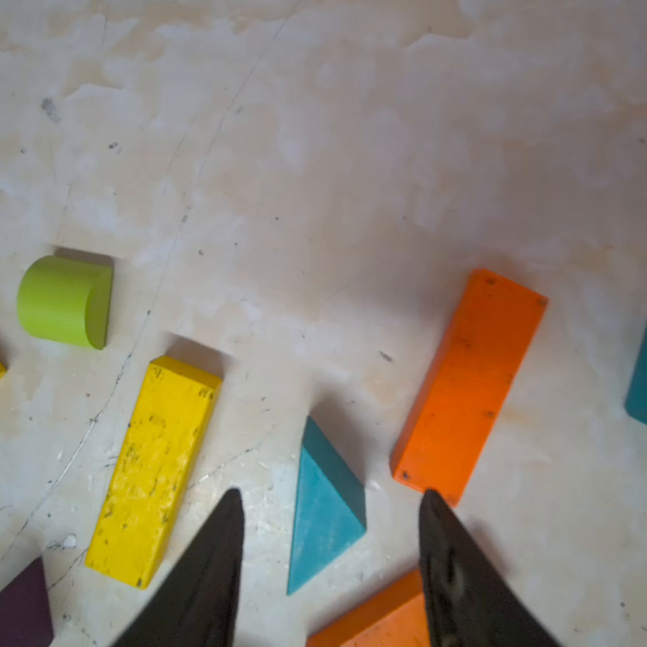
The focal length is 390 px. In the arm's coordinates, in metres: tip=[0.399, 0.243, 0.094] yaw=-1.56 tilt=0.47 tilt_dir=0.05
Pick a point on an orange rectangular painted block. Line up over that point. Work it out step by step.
Orange rectangular painted block: at (495, 322)
Going straight down, the gripper lands at: (325, 420)
Error right in the picture: about 0.069 m
Error up in the picture: about 0.043 m
Picture right, in the arm's axes = (cos(yaw), sin(yaw)) = (cos(-1.56), sin(-1.56)) = (0.011, -1.000)
Picture up, in the arm's axes = (-sin(yaw), cos(yaw)) = (1.000, 0.011)
Move = error right * picture right + error up * picture up = 0.069 * (0.011, -1.000) + 0.043 * (1.000, 0.011) = (0.044, -0.069) m
Goal = tip + move = (0.399, 0.243) + (0.044, -0.069) = (0.443, 0.174) m
Length of the move = sqrt(0.044^2 + (-0.069)^2) = 0.082 m
Already lined up (within 0.02 m)? 0.082 >= 0.02, so no
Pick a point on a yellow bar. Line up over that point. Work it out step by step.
Yellow bar: at (177, 399)
Going straight down, the gripper lands at: (325, 420)
Error right in the picture: about -0.063 m
Error up in the picture: about 0.012 m
Picture right, in the arm's axes = (cos(yaw), sin(yaw)) = (cos(-1.56), sin(-1.56)) = (0.011, -1.000)
Picture up, in the arm's axes = (-sin(yaw), cos(yaw)) = (1.000, 0.011)
Move = error right * picture right + error up * picture up = -0.063 * (0.011, -1.000) + 0.012 * (1.000, 0.011) = (0.011, 0.063) m
Goal = tip + move = (0.399, 0.243) + (0.011, 0.063) = (0.410, 0.306) m
Length of the move = sqrt(0.011^2 + 0.063^2) = 0.064 m
Already lined up (within 0.02 m)? 0.064 >= 0.02, so no
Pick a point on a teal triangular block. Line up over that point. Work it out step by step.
Teal triangular block: at (330, 504)
Going straight down, the gripper lands at: (325, 420)
Error right in the picture: about 0.002 m
Error up in the picture: about -0.024 m
Picture right, in the arm's axes = (cos(yaw), sin(yaw)) = (cos(-1.56), sin(-1.56)) = (0.011, -1.000)
Picture up, in the arm's axes = (-sin(yaw), cos(yaw)) = (1.000, 0.011)
Move = error right * picture right + error up * picture up = 0.002 * (0.011, -1.000) + (-0.024) * (1.000, 0.011) = (-0.024, -0.002) m
Goal = tip + move = (0.399, 0.243) + (-0.024, -0.002) = (0.375, 0.241) m
Length of the move = sqrt((-0.024)^2 + (-0.002)^2) = 0.024 m
Already lined up (within 0.02 m)? 0.024 >= 0.02, so no
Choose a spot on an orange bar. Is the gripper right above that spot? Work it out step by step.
Orange bar: at (387, 622)
Going straight down, the gripper lands at: (325, 420)
Error right in the picture: about 0.027 m
Error up in the picture: about -0.077 m
Picture right, in the arm's axes = (cos(yaw), sin(yaw)) = (cos(-1.56), sin(-1.56)) = (0.011, -1.000)
Picture up, in the arm's axes = (-sin(yaw), cos(yaw)) = (1.000, 0.011)
Move = error right * picture right + error up * picture up = 0.027 * (0.011, -1.000) + (-0.077) * (1.000, 0.011) = (-0.077, -0.028) m
Goal = tip + move = (0.399, 0.243) + (-0.077, -0.028) = (0.322, 0.215) m
Length of the move = sqrt((-0.077)^2 + (-0.028)^2) = 0.082 m
Lined up (within 0.02 m)? 0.082 >= 0.02, so no
